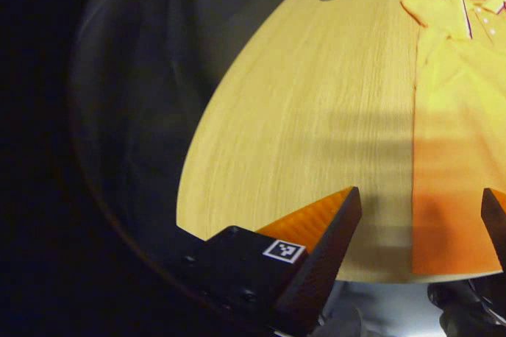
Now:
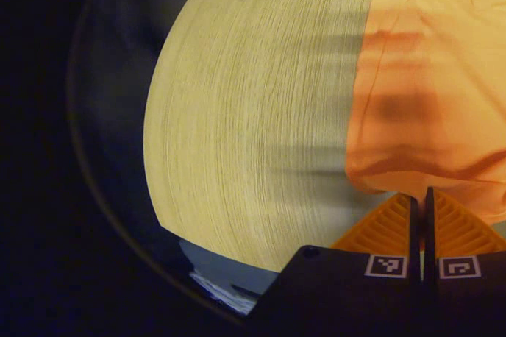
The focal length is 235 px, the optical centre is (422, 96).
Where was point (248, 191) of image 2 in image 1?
[296, 188]
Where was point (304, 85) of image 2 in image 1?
[369, 96]
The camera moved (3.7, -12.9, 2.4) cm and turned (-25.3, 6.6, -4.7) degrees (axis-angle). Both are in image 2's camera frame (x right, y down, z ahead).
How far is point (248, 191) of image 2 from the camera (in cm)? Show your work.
In image 1: (296, 188)
Lens distortion: too large to triangulate
Estimated depth ~ 20.9 cm
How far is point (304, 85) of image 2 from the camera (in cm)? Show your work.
In image 1: (369, 96)
Lens distortion: too large to triangulate
Estimated depth ~ 25.9 cm
